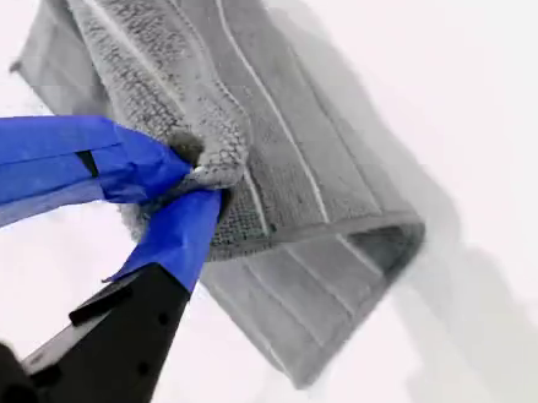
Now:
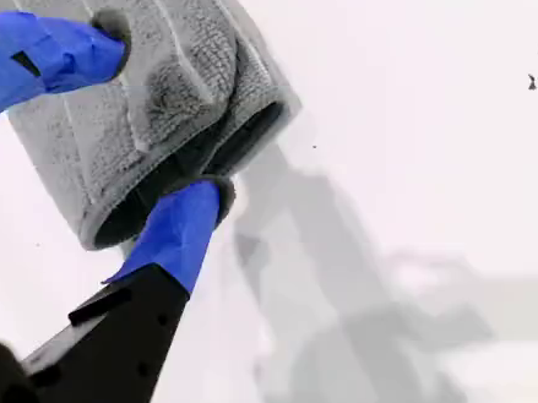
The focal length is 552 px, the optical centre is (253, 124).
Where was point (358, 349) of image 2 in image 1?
out of view
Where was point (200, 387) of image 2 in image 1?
out of view
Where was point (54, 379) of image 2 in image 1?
on the gripper
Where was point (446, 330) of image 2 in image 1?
out of view
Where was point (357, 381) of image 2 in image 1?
out of view
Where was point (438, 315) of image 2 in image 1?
out of view
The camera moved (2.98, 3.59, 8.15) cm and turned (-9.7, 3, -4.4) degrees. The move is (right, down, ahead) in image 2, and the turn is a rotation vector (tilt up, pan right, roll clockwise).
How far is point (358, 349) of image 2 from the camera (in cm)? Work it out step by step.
Same point in image 1: out of view, so can't triangulate
Depth ≈ 17.7 cm
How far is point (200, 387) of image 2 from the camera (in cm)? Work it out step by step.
Same point in image 1: out of view, so can't triangulate
Depth ≈ 21.6 cm
